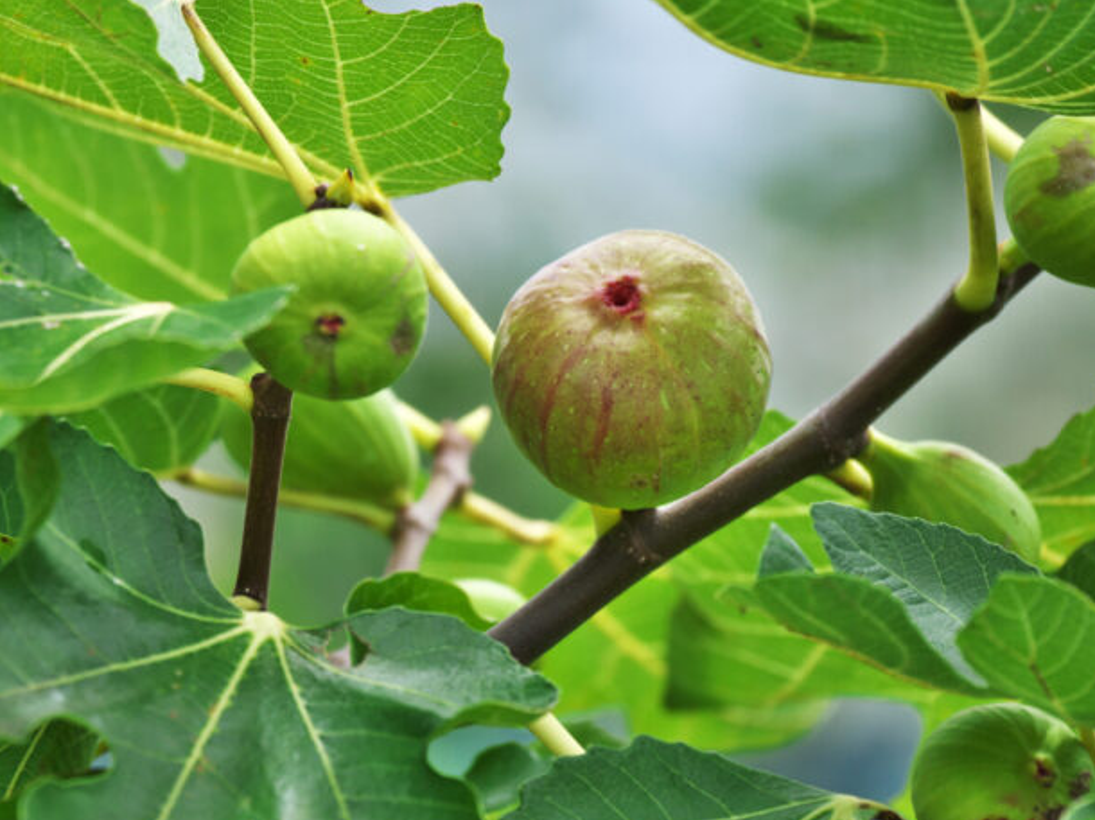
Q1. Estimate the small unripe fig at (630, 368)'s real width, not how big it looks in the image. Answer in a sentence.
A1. It measures about 4.2 cm.

